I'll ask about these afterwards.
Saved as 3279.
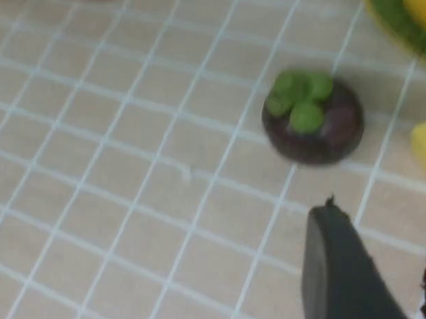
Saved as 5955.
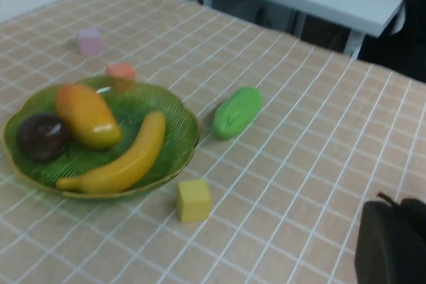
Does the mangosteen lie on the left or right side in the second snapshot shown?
left
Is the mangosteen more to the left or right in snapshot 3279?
right
